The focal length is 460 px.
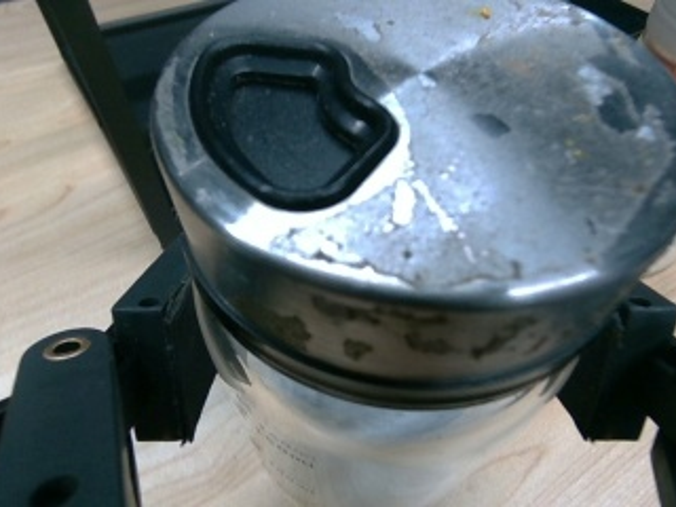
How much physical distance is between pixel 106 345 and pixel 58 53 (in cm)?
30.9

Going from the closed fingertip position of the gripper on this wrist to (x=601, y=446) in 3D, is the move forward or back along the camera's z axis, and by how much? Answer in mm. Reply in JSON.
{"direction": "forward", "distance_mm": 46}

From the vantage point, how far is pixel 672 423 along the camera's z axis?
7.3 cm

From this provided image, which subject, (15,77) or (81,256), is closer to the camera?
(81,256)

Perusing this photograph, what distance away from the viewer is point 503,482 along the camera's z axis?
14.8 cm

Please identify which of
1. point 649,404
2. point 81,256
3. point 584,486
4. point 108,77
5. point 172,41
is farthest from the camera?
point 172,41

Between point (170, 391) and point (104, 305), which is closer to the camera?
point (170, 391)

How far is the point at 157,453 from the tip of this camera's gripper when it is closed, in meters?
0.093

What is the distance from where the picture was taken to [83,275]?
0.624 ft

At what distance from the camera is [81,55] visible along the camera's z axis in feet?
0.374

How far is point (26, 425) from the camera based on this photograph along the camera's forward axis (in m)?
0.057

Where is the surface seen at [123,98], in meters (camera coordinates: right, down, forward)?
(-0.060, -0.043, 0.127)

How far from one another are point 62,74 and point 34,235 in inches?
5.39

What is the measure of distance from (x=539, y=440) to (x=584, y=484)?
0.058ft

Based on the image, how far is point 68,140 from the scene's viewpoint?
24.4cm

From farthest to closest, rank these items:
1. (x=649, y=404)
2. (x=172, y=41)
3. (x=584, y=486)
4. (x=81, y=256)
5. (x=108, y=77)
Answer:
1. (x=172, y=41)
2. (x=81, y=256)
3. (x=584, y=486)
4. (x=108, y=77)
5. (x=649, y=404)

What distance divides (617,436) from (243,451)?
108 mm

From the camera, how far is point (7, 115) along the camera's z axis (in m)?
0.255

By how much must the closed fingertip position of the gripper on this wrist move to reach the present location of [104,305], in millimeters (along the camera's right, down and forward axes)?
(-102, 18, 70)

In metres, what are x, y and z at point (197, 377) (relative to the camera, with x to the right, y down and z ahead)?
(-0.026, 0.023, 0.086)

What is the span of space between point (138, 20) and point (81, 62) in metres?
0.208

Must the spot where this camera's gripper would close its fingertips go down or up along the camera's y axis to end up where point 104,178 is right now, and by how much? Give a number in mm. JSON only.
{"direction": "up", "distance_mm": 40}

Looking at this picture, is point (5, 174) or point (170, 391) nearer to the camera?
point (170, 391)

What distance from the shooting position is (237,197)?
53 millimetres

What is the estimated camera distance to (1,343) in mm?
169

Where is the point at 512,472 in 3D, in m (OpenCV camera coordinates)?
(0.057, 0.072, 0.150)
